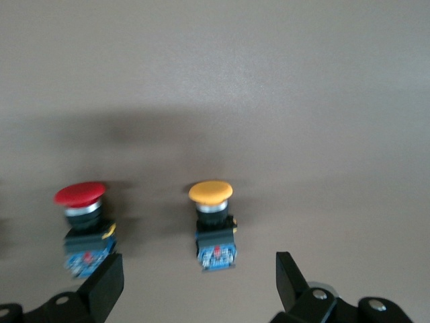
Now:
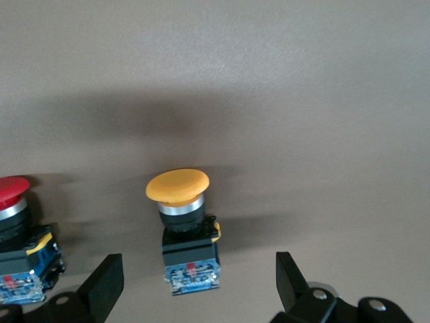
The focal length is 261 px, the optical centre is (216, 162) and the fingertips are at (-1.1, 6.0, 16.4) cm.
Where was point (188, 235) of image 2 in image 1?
[217, 227]
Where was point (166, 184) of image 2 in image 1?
[202, 190]
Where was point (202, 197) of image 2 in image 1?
[227, 201]
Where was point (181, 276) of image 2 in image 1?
[209, 257]
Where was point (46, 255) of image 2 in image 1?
[110, 240]
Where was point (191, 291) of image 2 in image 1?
[215, 270]
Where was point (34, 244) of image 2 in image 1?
[106, 232]
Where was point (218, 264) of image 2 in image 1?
[235, 249]
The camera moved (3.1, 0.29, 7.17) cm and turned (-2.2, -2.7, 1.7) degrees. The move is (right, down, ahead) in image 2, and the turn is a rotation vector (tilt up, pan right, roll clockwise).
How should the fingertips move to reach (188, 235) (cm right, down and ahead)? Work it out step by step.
Same point in image 1: (217, 227)
Lens distortion: small
With the camera's turn undone = (217, 227) rotated by (2.2, 2.7, -1.7) degrees = (231, 216)
Shift in x = 231 − 188 = 43 px
Pixels from centre = 231 − 216 = 15 px
Depth = (focal length × move right − pixels from centre × move ahead) ÷ shift = (261 × 3.1 − 15 × 7.17) ÷ 43 = (809.1 − 107.55) ÷ 43 = 701.55 ÷ 43 = 16.3 cm
Right of the camera = (x − centre x) × depth ÷ focal length = (188 − 216) × 16.3 ÷ 261 = -1.7 cm
Down from the camera = (y − centre y) × depth ÷ focal length = (235 − 162) × 16.3 ÷ 261 = 4.6 cm
Offset = (right, down, depth) − fingertips = (-1.7, 4.6, 16.3) − (-1.1, 6.0, 16.4) = (-0.6, -1.4, -0.1) cm
Between the fingers? maybe
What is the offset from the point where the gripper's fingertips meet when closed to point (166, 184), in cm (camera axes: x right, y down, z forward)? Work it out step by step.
Same point in image 1: (202, 190)
Lens distortion: small
With the camera's turn undone = (202, 190) rotated by (2.2, 2.7, -1.7) degrees = (215, 180)
Shift in x = 215 − 166 = 49 px
Pixels from centre = 215 − 216 = -1 px
Depth = (focal length × move right − pixels from centre × move ahead) ÷ shift = (261 × 3.1 − (-1) × 7.17) ÷ 49 = (809.1 − (-7.17)) ÷ 49 = 816.27 ÷ 49 = 16.7 cm
Right of the camera = (x − centre x) × depth ÷ focal length = (166 − 216) × 16.7 ÷ 261 = -3.2 cm
Down from the camera = (y − centre y) × depth ÷ focal length = (184 − 162) × 16.7 ÷ 261 = 1.4 cm
Offset = (right, down, depth) − fingertips = (-3.2, 1.4, 16.7) − (-1.1, 6.0, 16.4) = (-2.1, -4.6, 0.3) cm
Between the fingers? no
